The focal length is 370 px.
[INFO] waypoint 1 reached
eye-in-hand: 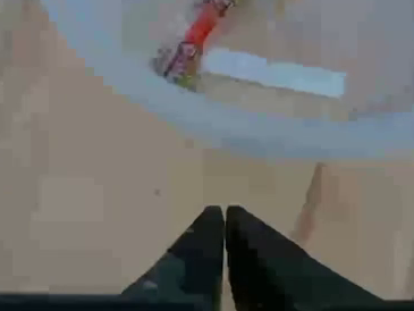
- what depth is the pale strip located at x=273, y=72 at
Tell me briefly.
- Depth: 17.2 cm.
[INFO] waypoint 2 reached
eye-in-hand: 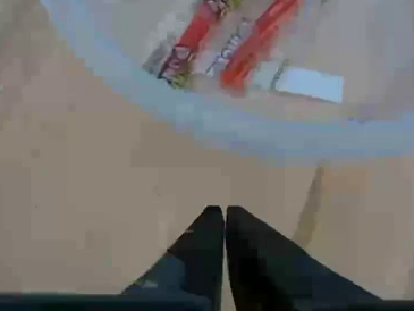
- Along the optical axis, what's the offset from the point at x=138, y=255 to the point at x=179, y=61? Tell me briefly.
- Roughly 2.6 cm.
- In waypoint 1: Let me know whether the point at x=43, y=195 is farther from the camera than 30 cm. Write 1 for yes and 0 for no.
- 0
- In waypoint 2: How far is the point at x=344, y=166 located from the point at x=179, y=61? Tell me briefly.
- Roughly 8.7 cm.
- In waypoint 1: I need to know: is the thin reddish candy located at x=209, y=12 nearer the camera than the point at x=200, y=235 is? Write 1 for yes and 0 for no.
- 0
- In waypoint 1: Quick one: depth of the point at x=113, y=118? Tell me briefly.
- 16.3 cm.
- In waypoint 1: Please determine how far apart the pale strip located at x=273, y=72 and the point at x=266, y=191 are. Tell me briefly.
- 5.6 cm or so.
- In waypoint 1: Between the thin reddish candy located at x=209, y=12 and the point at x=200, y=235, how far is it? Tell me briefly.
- Just about 13.4 cm.
